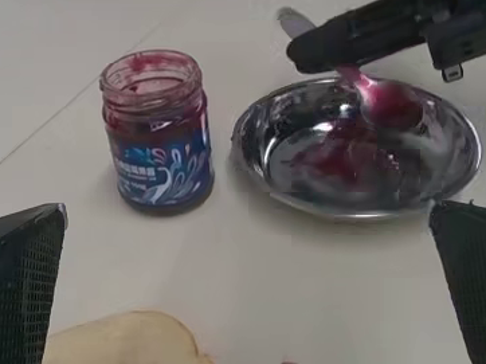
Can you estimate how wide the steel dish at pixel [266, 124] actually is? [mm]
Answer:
About 138 mm across.
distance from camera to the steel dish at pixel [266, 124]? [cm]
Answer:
The camera is 34.1 cm from the steel dish at pixel [266, 124].
